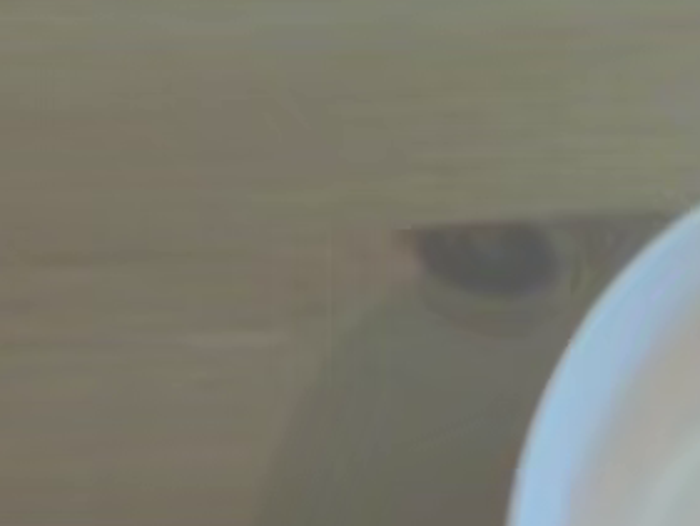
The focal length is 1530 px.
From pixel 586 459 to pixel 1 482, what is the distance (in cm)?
9.6

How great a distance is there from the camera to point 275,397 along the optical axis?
0.258 meters

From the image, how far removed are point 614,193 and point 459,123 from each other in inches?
1.19

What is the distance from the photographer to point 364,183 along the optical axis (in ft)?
0.893

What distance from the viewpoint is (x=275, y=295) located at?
0.264m

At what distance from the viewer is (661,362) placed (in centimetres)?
24.0

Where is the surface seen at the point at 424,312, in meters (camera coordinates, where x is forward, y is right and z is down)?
(0.264, 0.013, 0.009)

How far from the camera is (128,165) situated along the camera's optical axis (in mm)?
272

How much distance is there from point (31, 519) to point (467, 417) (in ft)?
0.242

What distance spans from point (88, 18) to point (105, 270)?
4.8 cm

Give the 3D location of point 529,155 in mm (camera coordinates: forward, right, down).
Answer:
(275, 32, -19)

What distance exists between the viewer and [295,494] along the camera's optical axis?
253mm

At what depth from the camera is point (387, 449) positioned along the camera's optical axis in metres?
0.256

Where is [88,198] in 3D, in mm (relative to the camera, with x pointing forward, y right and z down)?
(270, -45, -11)

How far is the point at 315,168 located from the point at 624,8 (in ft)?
0.215

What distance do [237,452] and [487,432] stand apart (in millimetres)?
42

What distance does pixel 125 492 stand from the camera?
9.94 inches

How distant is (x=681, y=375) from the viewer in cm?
24.5
